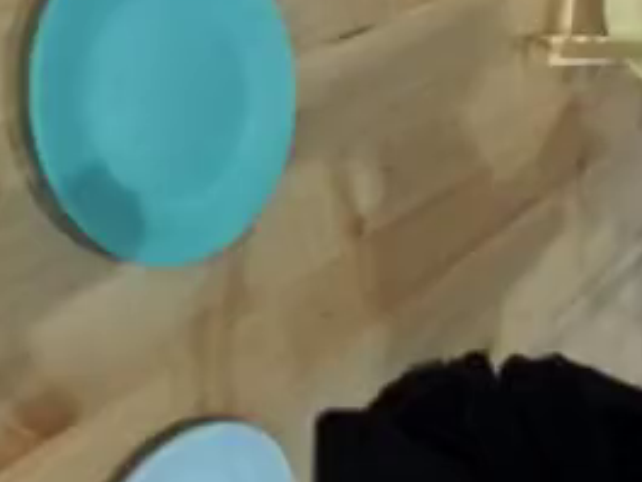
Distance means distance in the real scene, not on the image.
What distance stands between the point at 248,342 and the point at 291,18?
132 mm

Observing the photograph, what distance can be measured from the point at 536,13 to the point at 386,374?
214mm

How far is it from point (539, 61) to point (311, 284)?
20.4 centimetres

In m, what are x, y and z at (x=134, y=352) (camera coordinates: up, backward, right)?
(-0.041, -0.321, -0.069)

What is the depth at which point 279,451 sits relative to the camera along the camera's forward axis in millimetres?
379

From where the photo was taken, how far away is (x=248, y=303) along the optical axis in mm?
361

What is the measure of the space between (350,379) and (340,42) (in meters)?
0.16

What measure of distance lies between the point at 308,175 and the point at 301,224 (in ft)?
0.07

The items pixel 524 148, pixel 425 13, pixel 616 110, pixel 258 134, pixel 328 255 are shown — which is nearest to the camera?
pixel 258 134

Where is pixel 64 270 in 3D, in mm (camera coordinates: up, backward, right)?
(-10, -293, -86)

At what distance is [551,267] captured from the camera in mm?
561

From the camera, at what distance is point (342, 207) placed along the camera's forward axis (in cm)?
39.7

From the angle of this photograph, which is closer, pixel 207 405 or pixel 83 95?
pixel 83 95

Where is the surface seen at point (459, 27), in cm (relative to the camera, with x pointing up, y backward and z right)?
(10.3, -44.3, 6.7)

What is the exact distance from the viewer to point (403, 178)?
0.43m

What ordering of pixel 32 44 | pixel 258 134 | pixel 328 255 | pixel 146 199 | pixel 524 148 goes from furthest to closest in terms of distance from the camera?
pixel 524 148 > pixel 328 255 > pixel 258 134 > pixel 146 199 > pixel 32 44

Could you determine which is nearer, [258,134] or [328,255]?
[258,134]

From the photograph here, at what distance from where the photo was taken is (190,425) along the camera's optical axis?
347mm

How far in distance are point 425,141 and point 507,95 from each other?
0.249 feet

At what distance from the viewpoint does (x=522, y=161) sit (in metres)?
0.51

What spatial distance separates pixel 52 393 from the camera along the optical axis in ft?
0.97

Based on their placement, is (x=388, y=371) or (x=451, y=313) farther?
(x=451, y=313)

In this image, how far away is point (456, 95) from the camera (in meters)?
0.45
